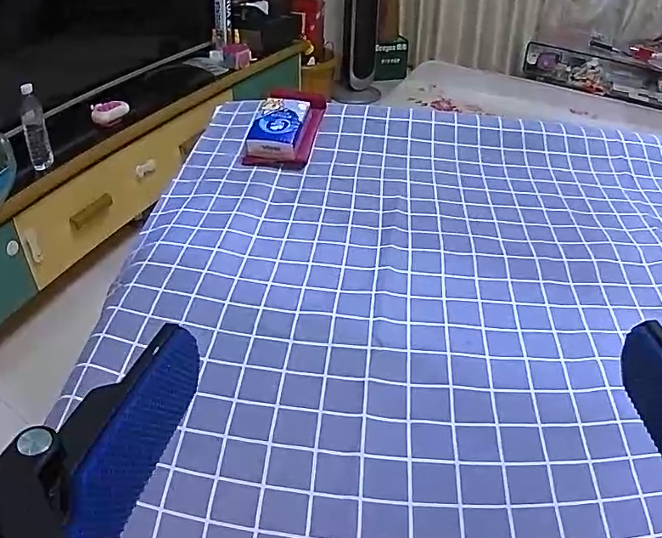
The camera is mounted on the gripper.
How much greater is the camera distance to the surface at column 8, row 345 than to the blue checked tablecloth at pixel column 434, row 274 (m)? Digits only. 0.9
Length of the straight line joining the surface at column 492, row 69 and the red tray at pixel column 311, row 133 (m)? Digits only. 2.6
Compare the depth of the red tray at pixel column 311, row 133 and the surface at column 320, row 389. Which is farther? red tray at pixel column 311, row 133
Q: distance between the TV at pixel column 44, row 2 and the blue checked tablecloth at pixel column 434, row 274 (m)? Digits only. 1.5
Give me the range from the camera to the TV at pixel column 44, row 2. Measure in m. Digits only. 1.2
